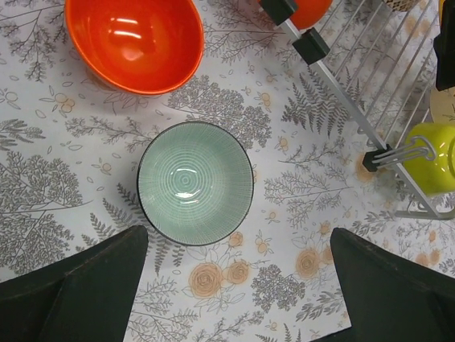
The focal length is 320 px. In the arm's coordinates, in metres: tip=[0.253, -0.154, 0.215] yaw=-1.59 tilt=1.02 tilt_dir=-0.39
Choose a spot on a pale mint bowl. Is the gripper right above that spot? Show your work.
Pale mint bowl: at (195, 182)
Spot straight below the gripper: (156, 222)
Offset right in the picture ~ 0.050 m
Offset up in the picture ~ 0.039 m
Picture right, in the arm's axes = (cos(yaw), sin(yaw)) = (cos(-1.59), sin(-1.59)) = (-0.019, -1.000)
Picture up, in the arm's axes = (-sin(yaw), cos(yaw)) = (1.000, -0.019)
Move = offset right * picture right + offset up * picture up = 0.050 * (-0.019, -1.000) + 0.039 * (1.000, -0.019) = (0.038, -0.051) m
Goal = tip + move = (0.253, -0.154) + (0.038, -0.051) = (0.291, -0.205) m
Distance to move = sqrt(0.038**2 + (-0.051)**2) = 0.064 m
Lined up (within 0.02 m)? 0.064 >= 0.02, so no
